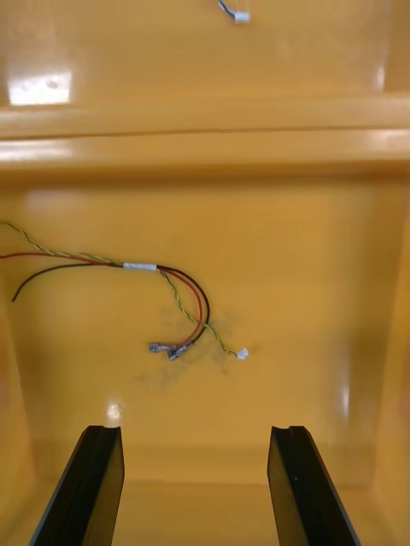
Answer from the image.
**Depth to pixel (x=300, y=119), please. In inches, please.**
6.3 in.

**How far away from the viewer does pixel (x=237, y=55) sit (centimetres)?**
21.1 cm.

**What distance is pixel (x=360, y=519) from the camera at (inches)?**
10.6 in.

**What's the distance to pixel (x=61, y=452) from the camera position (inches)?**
11.6 in.

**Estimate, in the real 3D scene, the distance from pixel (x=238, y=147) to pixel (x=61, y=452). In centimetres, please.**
29.2 cm.

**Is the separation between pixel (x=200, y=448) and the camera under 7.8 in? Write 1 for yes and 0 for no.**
0

